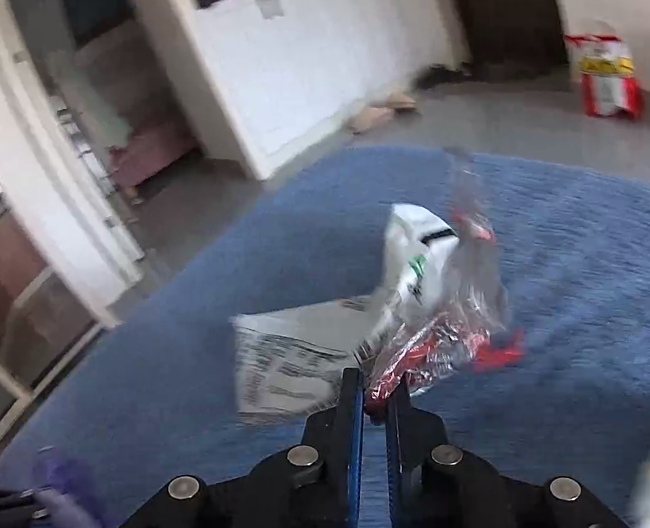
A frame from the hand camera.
**which one closer to camera, the spot at [157, 110] or the spot at [304, 82]?**
spot at [304, 82]

**Judge whether the spot at [415, 121] lies more than 2.7 ft away from the camera. Answer yes or no.**
yes

**Report the point-to-point distance between the spot at [415, 121] and the spot at [304, 82]. (Unit: feet)**
2.1

**How far away from the viewer does the spot at [528, 9] sit in feet?**
5.6

**depth of the spot at [316, 20]
(Unit: feet)**
5.9

**Which is nearer to the camera, would you say: the spot at [125, 71] or the spot at [590, 112]?**
spot at [590, 112]

